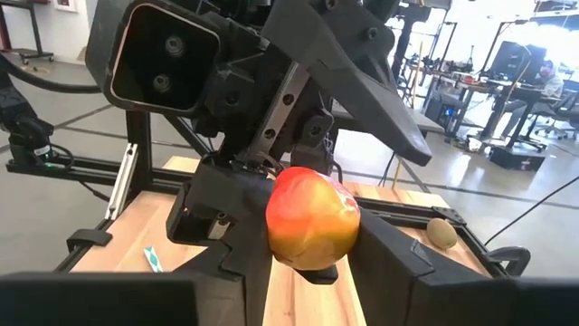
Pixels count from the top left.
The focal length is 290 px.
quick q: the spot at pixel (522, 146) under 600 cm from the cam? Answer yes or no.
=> yes
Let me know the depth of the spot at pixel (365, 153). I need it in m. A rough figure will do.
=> about 3.30 m
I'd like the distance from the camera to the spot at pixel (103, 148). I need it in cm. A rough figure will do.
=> about 269 cm
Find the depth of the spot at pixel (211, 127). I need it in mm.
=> about 158 mm
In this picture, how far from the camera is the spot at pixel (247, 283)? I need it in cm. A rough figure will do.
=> about 6 cm
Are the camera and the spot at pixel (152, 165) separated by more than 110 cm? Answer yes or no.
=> no
